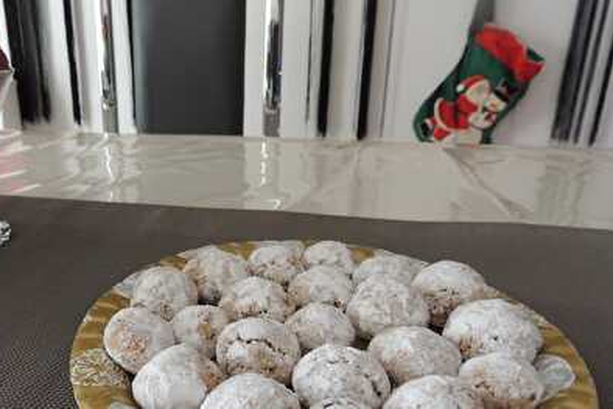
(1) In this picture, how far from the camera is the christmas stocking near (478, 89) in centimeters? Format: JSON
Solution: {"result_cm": 92}
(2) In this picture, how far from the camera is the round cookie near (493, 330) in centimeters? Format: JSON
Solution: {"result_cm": 30}
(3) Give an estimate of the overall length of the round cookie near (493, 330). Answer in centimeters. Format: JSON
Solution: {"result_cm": 4}
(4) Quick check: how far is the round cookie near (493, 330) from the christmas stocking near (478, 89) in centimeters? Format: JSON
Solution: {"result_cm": 69}
